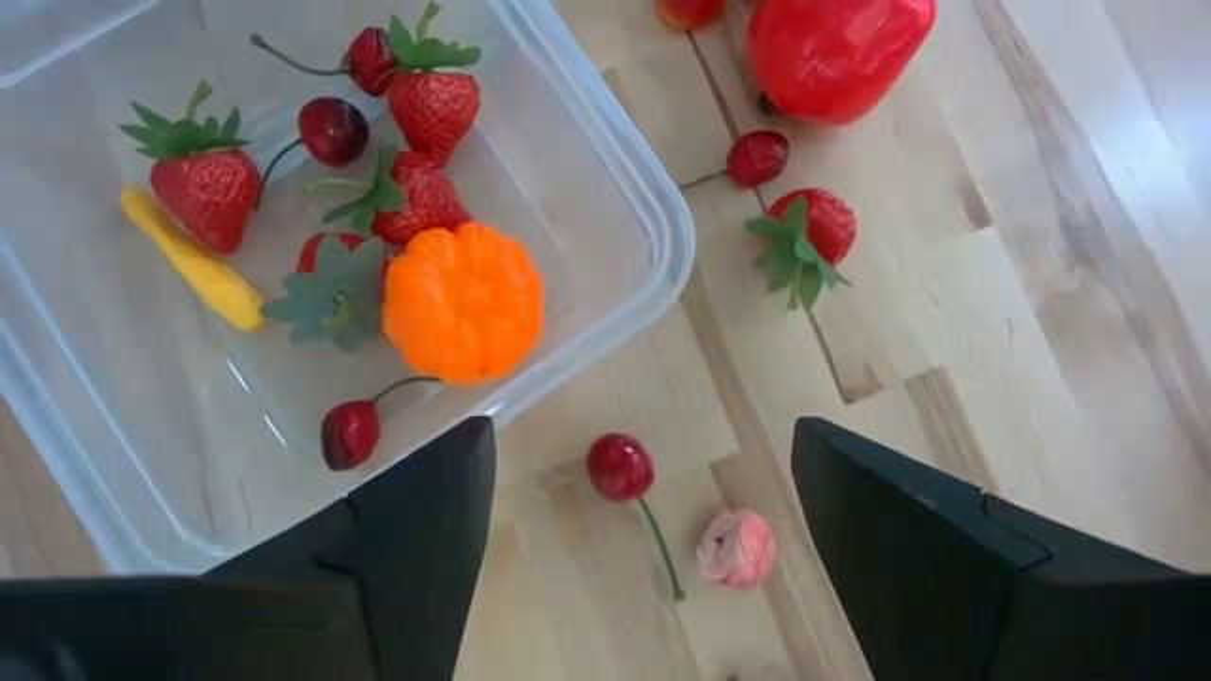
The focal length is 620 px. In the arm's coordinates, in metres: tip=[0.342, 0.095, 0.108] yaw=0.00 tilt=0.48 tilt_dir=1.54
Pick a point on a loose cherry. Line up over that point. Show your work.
Loose cherry: pixel (615, 464)
Spot straight below the gripper: (626, 429)
Offset right in the picture ≈ -0.005 m
Offset up in the picture ≈ -0.011 m
Picture right, in the arm's axes = (cos(yaw), sin(yaw)) = (cos(0.00), sin(0.00)) = (1.000, 0.000)
Picture up, in the arm's axes = (-sin(yaw), cos(yaw)) = (0.000, 1.000)
Move = offset right * picture right + offset up * picture up = -0.005 * (1.000, 0.000) + (-0.011) * (0.000, 1.000) = (-0.005, -0.011) m
Goal = tip + move = (0.342, 0.095) + (-0.005, -0.011) = (0.337, 0.084) m
Length of the move = sqrt((-0.005)^2 + (-0.011)^2) = 0.012 m
Lined up before moving (within 0.02 m)? 0.012 < 0.02, so yes
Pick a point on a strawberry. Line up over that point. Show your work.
Strawberry: pixel (812, 233)
Spot straight below the gripper: (626, 429)
Offset right in the picture ≈ 0.063 m
Offset up in the picture ≈ 0.068 m
Picture right, in the arm's axes = (cos(yaw), sin(yaw)) = (cos(0.00), sin(0.00)) = (1.000, 0.000)
Picture up, in the arm's axes = (-sin(yaw), cos(yaw)) = (0.000, 1.000)
Move = offset right * picture right + offset up * picture up = 0.063 * (1.000, 0.000) + 0.068 * (0.000, 1.000) = (0.063, 0.068) m
Goal = tip + move = (0.342, 0.095) + (0.063, 0.068) = (0.405, 0.163) m
Length of the move = sqrt(0.063^2 + 0.068^2) = 0.093 m
Lined up before moving (within 0.02 m)? 0.093 >= 0.02, so no
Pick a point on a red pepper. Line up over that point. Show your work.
Red pepper: pixel (842, 48)
Spot straight below the gripper: (626, 429)
Offset right in the picture ≈ 0.070 m
Offset up in the picture ≈ 0.126 m
Picture right, in the arm's axes = (cos(yaw), sin(yaw)) = (cos(0.00), sin(0.00)) = (1.000, 0.000)
Picture up, in the arm's axes = (-sin(yaw), cos(yaw)) = (0.000, 1.000)
Move = offset right * picture right + offset up * picture up = 0.070 * (1.000, 0.000) + 0.126 * (0.000, 1.000) = (0.070, 0.126) m
Goal = tip + move = (0.342, 0.095) + (0.070, 0.126) = (0.412, 0.221) m
Length of the move = sqrt(0.070^2 + 0.126^2) = 0.144 m
Lined up before moving (within 0.02 m)? 0.144 >= 0.02, so no
